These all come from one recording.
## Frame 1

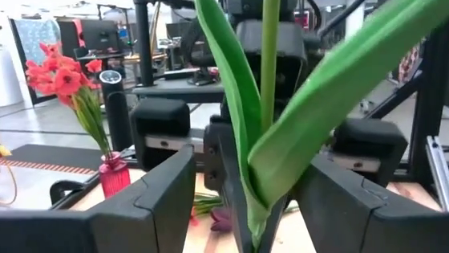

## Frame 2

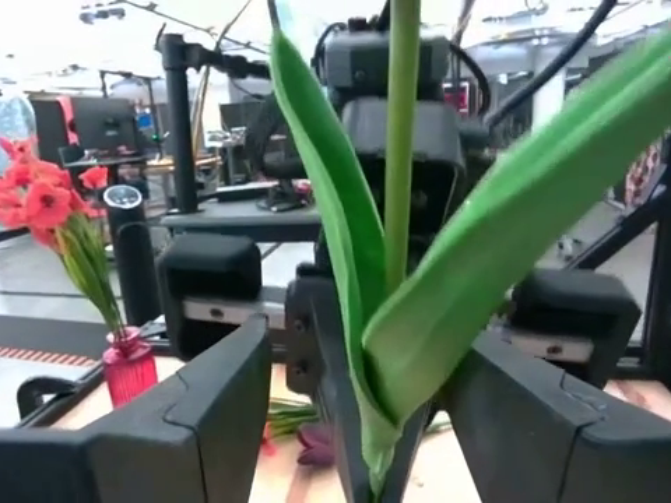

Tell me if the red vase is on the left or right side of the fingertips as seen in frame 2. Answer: left
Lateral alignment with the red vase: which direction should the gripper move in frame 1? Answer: left
